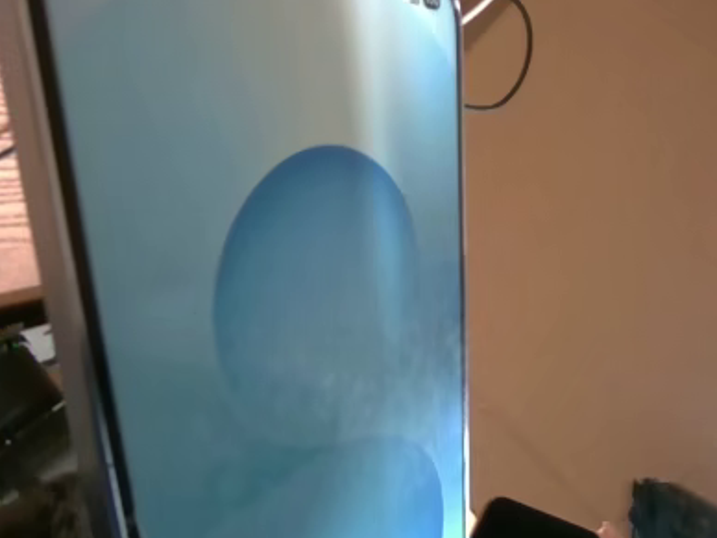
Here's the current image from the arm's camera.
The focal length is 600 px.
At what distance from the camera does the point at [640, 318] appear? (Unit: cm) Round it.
81 centimeters
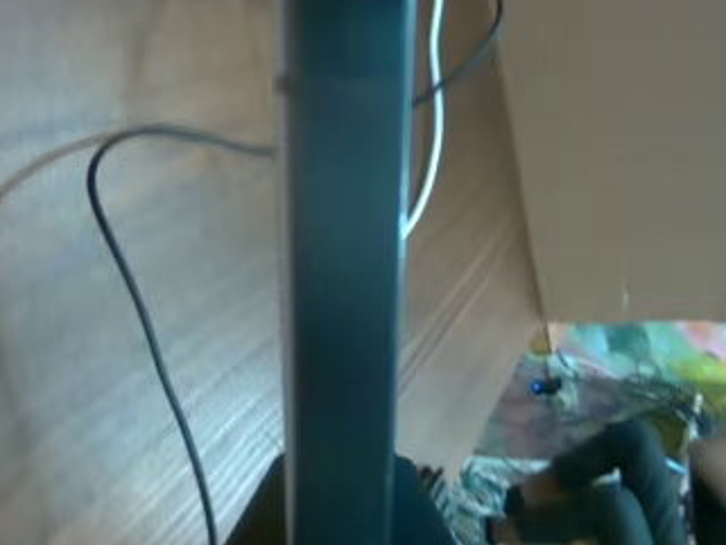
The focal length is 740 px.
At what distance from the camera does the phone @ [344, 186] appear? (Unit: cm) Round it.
5 centimeters
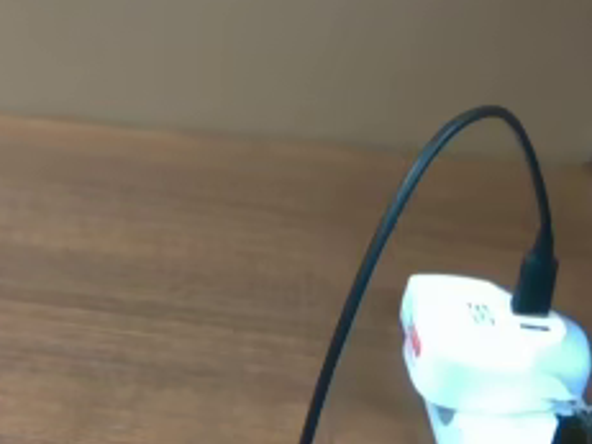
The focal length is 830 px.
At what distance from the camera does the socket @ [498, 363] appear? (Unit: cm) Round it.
36 centimeters
